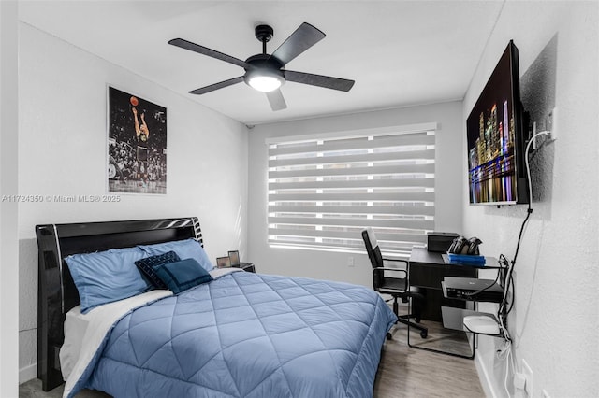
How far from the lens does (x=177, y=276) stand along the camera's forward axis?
257 centimetres

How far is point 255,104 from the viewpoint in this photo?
12.9ft

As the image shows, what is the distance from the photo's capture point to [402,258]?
158 inches

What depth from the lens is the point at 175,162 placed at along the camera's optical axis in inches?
140

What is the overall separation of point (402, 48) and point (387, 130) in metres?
1.56

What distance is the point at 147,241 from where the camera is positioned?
3045 mm

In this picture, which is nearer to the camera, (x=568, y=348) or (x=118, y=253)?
(x=568, y=348)

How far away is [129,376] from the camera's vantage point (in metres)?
1.82

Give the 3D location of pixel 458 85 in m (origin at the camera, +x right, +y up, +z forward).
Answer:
(1.68, 1.20, 3.33)

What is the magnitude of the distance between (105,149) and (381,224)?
3.22 metres

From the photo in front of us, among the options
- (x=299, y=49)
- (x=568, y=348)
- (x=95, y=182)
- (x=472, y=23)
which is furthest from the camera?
(x=95, y=182)

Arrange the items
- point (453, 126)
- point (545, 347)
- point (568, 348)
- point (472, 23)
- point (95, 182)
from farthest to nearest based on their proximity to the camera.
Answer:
1. point (453, 126)
2. point (95, 182)
3. point (472, 23)
4. point (545, 347)
5. point (568, 348)

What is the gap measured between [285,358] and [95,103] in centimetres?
264

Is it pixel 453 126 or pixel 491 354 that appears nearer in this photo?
pixel 491 354

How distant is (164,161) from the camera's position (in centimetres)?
341

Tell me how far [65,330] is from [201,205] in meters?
1.96

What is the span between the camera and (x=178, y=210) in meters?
3.60

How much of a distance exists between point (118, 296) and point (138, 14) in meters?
2.01

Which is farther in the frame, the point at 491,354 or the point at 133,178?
the point at 133,178

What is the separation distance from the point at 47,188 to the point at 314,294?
2210mm

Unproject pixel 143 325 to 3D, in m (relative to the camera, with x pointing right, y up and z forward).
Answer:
(-0.96, -0.78, 1.94)

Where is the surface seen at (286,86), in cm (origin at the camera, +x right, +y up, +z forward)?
(-14, 121, 337)

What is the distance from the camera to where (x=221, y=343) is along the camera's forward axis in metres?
1.71
